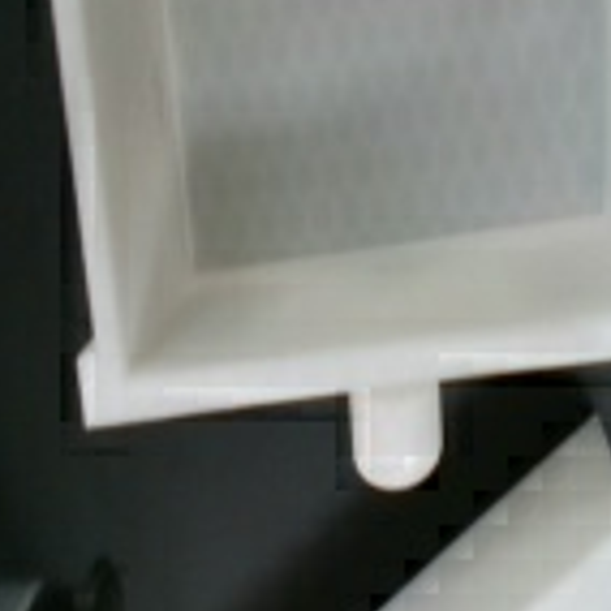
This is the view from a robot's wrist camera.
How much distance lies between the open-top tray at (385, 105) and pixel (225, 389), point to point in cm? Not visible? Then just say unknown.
5.8 centimetres
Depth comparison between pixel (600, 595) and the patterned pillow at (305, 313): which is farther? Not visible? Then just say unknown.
unknown
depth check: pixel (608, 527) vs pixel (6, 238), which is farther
Pixel (6, 238)
